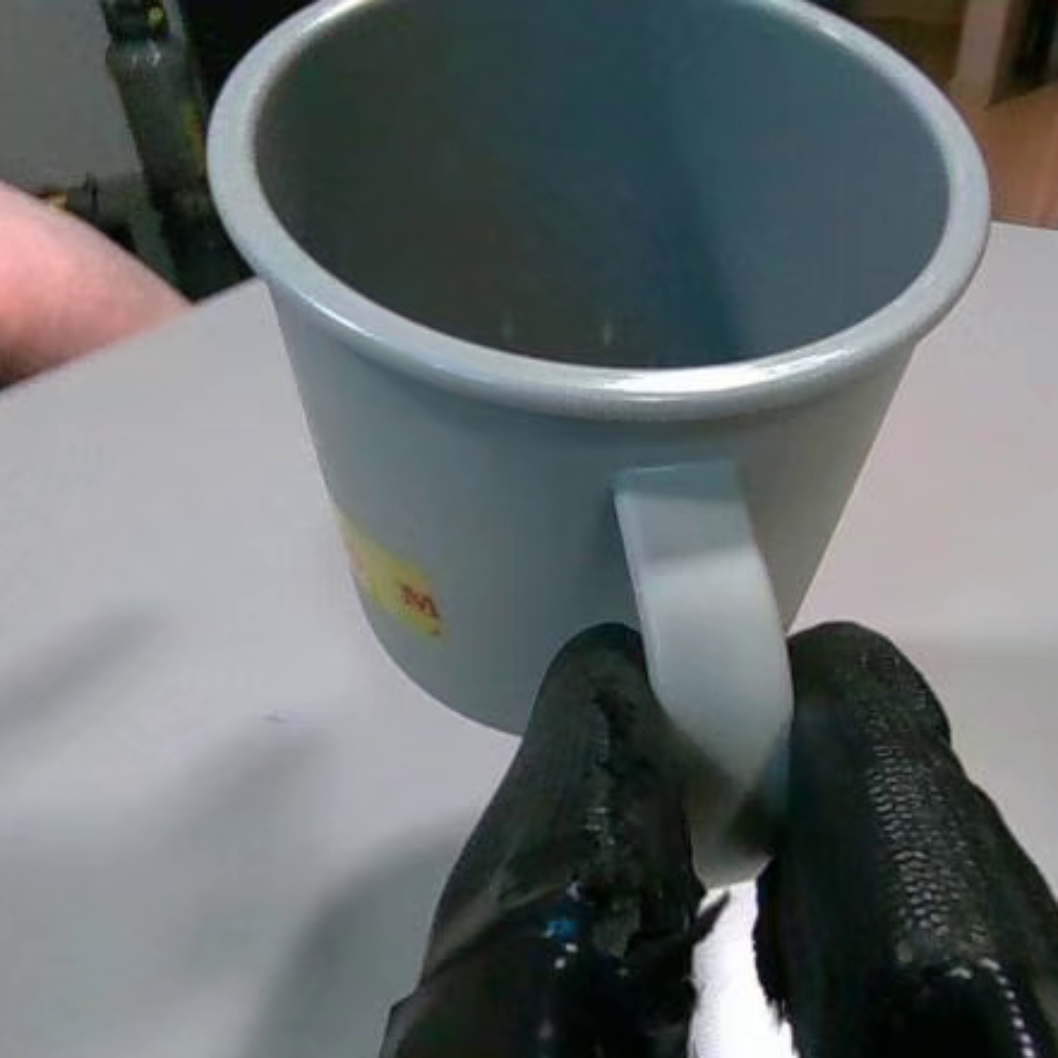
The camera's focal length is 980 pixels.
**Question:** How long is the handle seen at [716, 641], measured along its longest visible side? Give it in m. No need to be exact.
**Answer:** Approx. 0.04 m.

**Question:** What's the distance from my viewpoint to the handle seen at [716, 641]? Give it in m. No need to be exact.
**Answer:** Approx. 0.08 m.

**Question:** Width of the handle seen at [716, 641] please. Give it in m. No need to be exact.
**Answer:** Approx. 0.01 m.

